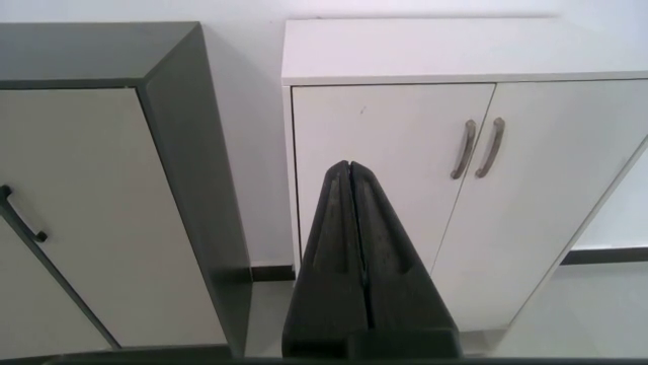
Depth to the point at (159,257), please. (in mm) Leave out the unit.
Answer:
639
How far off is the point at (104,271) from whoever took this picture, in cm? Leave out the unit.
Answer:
65.9
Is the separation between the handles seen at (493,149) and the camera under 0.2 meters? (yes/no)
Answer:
No
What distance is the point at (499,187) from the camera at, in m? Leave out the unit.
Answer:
0.573
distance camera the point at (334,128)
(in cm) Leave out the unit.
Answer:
47.5
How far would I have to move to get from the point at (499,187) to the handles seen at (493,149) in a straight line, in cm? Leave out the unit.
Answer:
9.6
